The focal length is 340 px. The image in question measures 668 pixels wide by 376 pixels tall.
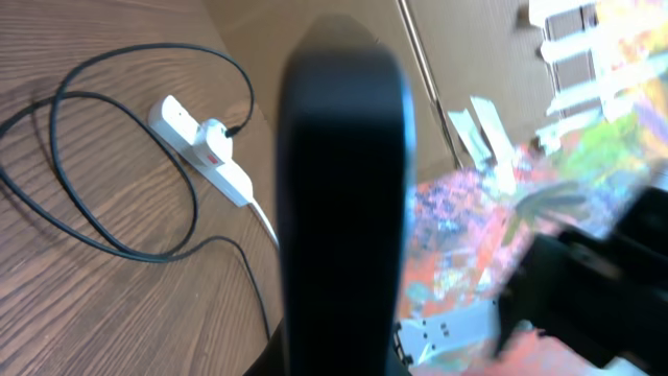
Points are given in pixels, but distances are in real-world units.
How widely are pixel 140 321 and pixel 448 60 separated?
2.857 feet

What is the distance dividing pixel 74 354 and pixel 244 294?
24.8 cm

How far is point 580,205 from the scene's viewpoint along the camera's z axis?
1068mm

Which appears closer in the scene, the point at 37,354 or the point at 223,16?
the point at 37,354

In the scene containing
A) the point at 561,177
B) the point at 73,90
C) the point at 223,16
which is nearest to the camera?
the point at 73,90

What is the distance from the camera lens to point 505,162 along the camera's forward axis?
1.008m

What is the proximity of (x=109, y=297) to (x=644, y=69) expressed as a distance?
1.259 metres

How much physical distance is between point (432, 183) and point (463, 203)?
12.6 centimetres

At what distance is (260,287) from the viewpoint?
0.529 meters

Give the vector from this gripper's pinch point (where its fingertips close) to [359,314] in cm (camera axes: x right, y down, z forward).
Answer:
(0.5, -1.2, -3.8)

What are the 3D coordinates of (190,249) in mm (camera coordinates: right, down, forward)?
(-175, 73, 409)

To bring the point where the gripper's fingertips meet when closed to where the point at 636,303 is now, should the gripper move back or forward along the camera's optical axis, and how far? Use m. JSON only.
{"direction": "forward", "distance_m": 0.095}

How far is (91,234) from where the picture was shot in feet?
0.953

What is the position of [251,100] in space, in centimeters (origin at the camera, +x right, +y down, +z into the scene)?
(-20.9, -21.8, 84.1)

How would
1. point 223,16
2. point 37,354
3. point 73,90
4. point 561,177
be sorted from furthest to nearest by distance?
point 561,177
point 223,16
point 73,90
point 37,354

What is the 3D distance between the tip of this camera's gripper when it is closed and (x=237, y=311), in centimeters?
39.7

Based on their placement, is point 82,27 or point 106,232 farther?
point 82,27

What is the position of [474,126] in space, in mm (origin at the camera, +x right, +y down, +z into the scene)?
(395, -176, 959)

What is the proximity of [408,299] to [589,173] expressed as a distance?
701 mm

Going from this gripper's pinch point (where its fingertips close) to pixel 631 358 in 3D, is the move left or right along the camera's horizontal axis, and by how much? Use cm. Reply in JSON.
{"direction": "right", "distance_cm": 17.3}

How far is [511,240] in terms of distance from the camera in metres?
1.114

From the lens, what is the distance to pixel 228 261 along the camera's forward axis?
47.3cm

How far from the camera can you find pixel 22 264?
0.233 metres

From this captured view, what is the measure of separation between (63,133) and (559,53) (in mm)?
1054

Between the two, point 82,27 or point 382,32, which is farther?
point 382,32

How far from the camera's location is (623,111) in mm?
948

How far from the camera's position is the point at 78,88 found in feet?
1.121
